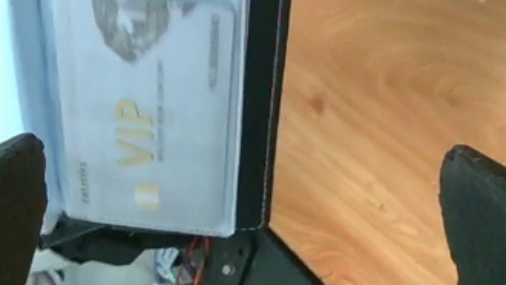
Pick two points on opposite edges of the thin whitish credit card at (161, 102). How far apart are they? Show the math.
True size ≈ 5.8 cm
Opposite edges: (56, 96), (240, 107)
Size in the image = √((240 - 56)² + (107 - 96)²) = 184 px
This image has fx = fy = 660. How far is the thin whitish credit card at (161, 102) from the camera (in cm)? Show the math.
Distance from the camera = focal length × true size / size in the image = 660 × 5.8 / 184 = 20.8 cm
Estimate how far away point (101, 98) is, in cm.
20.8
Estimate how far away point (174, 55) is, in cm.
20.1
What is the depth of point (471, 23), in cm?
41.1
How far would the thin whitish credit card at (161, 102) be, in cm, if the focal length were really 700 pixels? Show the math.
Distance from the camera = focal length × true size / size in the image = 700 × 5.8 / 184 = 22.1 cm
